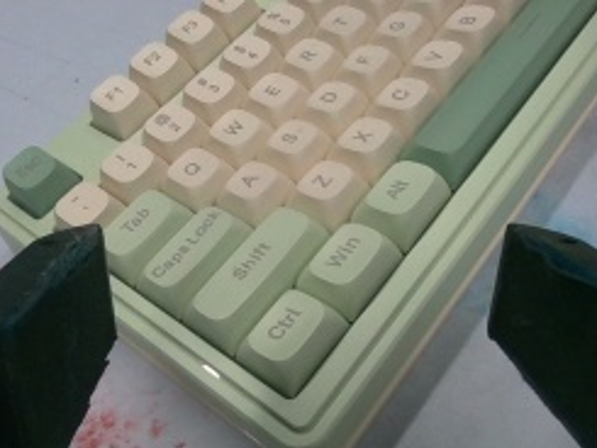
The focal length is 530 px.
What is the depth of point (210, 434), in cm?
14.3
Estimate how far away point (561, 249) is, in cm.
8.8
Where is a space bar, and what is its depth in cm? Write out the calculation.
Pixel: (466, 122)
Opposite edges: (479, 61), (525, 97)
Apparent size = sqrt((525 - 479)^2 + (97 - 61)^2) = 58 px
Real size: about 1.7 cm
Depth = focal length * real size / apparent size = 530 * 1.7 / 58 = 15.5 cm
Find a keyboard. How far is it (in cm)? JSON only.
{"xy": [303, 164], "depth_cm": 15.0}
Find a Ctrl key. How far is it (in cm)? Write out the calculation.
Pixel: (298, 332)
Opposite edges: (262, 379), (321, 301)
Apparent size = sqrt((321 - 262)^2 + (379 - 301)^2) = 98 px
Real size: about 2.2 cm
Depth = focal length * real size / apparent size = 530 * 2.2 / 98 = 11.9 cm
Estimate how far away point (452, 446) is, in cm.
12.6
